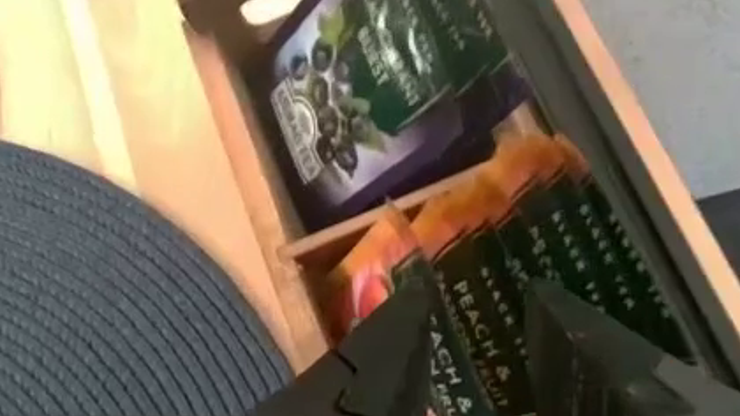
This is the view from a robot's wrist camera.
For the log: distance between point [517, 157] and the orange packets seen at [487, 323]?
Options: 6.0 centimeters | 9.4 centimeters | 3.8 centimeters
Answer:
3.8 centimeters
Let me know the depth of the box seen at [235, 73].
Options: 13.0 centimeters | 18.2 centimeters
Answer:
18.2 centimeters
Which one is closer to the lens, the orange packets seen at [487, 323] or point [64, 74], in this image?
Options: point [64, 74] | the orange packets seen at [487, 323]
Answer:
the orange packets seen at [487, 323]
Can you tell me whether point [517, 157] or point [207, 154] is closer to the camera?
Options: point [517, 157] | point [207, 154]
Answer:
point [517, 157]
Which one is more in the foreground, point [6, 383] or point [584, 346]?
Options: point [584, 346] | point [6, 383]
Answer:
point [584, 346]
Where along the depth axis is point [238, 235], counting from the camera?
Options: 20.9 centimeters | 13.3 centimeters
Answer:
20.9 centimeters
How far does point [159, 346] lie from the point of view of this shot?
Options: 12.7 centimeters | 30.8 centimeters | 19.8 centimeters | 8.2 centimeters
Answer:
19.8 centimeters
